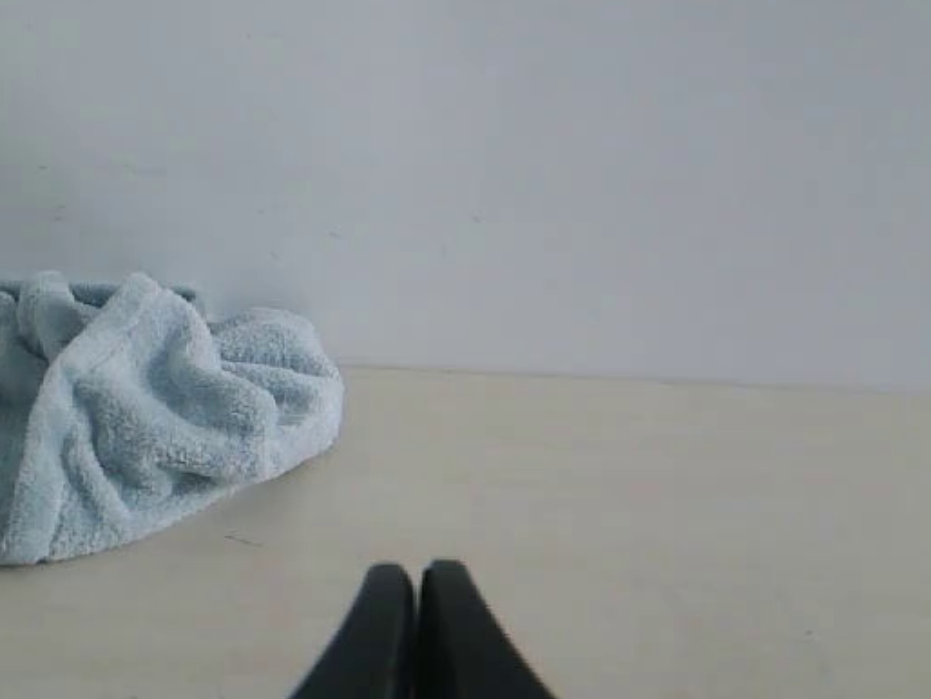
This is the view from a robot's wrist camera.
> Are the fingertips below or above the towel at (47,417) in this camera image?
Below.
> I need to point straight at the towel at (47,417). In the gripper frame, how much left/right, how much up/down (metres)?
0.184m to the left, then 0.097m down.
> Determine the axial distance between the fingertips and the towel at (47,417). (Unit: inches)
12.4in.
